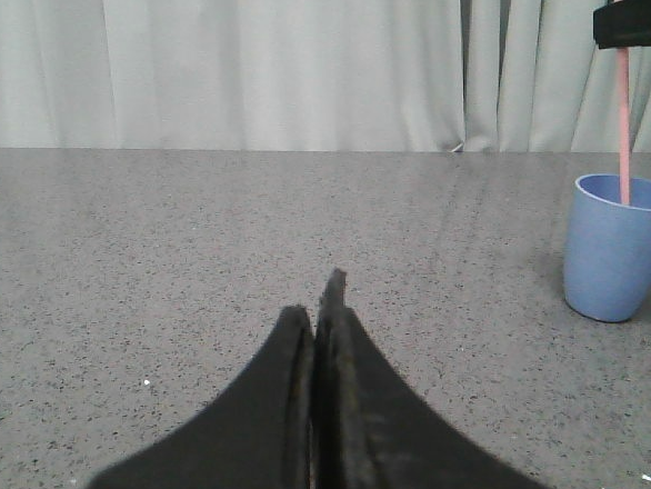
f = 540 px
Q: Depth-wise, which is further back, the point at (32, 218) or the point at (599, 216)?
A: The point at (32, 218) is further away.
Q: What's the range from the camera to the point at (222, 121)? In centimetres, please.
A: Around 80.6 centimeters.
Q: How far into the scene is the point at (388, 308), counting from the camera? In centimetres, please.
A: Depth: 45.8 centimeters.
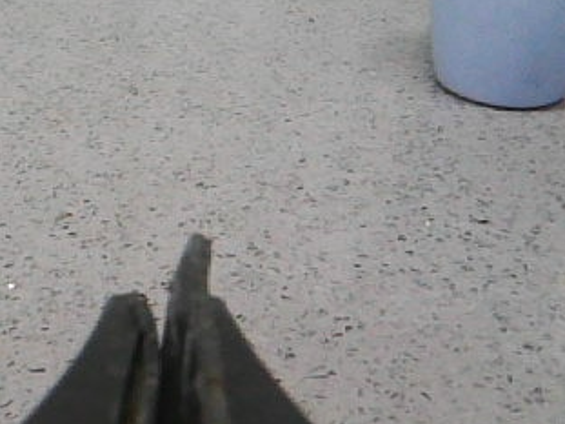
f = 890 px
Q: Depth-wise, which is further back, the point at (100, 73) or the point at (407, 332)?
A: The point at (100, 73) is further away.
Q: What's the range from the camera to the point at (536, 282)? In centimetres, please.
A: Around 26.6 centimeters.
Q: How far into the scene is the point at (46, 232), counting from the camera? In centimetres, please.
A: Depth: 26.8 centimeters.
